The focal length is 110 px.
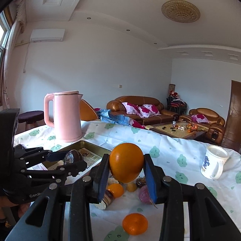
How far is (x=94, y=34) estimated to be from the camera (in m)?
2.27

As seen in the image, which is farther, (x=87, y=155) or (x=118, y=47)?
(x=118, y=47)

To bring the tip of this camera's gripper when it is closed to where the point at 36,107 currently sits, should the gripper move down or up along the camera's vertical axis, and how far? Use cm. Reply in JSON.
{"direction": "up", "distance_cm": 36.4}

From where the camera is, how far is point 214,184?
0.765 feet

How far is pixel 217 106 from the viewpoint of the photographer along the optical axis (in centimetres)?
286.4

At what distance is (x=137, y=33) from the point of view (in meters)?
2.73

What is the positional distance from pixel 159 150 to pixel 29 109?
8.710 ft

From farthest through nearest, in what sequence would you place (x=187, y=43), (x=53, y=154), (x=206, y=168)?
(x=187, y=43)
(x=206, y=168)
(x=53, y=154)

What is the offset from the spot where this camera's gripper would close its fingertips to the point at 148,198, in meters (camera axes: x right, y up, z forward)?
(0.050, -0.118, 0.067)

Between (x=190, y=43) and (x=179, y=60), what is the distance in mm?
1402

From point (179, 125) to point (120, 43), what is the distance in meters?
2.69

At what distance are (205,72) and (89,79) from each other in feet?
12.95

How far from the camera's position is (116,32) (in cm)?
256.2

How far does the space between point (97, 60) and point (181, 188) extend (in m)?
3.00

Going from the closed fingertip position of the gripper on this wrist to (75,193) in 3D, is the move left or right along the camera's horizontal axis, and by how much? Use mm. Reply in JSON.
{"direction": "left", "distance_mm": 37}

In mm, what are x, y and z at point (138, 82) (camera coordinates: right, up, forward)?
(558, 1213, 3424)

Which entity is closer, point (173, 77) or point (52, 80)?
point (52, 80)

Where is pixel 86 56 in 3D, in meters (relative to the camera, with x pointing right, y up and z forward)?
(-0.838, 1.546, 2.367)

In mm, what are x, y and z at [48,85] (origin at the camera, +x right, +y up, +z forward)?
(-1592, 789, 2053)

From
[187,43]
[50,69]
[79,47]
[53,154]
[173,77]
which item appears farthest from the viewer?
[173,77]

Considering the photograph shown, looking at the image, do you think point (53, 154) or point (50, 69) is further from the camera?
point (50, 69)

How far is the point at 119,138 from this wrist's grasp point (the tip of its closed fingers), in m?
0.40

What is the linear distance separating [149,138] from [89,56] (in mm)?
2682

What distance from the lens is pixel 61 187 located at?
0.219 ft

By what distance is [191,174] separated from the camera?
30.1 centimetres

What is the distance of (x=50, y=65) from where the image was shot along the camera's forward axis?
6.400ft

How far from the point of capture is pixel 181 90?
4.01m
